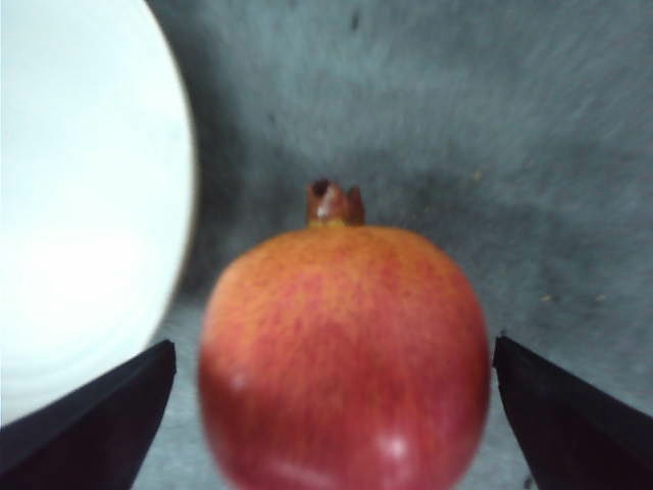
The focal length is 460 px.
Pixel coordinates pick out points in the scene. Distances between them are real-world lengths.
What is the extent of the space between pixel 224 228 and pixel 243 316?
0.250 feet

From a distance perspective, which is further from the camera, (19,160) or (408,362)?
(19,160)

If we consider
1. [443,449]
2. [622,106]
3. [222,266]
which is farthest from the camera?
[222,266]

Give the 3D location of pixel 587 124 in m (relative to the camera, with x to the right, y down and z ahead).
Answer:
(0.078, -0.037, 0.144)

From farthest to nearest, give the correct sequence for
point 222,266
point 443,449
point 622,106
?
point 222,266 → point 622,106 → point 443,449

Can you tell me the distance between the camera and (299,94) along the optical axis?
16.1cm

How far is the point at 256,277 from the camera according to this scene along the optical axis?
104mm

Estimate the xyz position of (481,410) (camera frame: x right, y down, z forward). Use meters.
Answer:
(0.031, 0.036, 0.100)

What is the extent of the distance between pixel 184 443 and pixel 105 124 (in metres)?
0.12

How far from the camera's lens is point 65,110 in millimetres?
178

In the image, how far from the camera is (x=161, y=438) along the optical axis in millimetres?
106

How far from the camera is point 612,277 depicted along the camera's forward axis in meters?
0.14

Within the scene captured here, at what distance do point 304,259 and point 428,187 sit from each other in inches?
2.67

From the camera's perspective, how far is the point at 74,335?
0.18 metres

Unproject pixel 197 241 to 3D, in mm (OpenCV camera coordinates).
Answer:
(-51, -1, 172)

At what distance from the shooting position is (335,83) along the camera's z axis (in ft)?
0.52

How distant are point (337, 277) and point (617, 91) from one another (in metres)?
0.11

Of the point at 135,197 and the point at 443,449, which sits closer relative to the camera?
the point at 443,449

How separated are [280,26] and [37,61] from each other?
0.325 feet

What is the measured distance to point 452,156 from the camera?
0.500 feet

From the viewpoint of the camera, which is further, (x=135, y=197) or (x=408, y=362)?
(x=135, y=197)

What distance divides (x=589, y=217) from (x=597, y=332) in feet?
0.12

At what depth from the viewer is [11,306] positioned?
18.9 centimetres
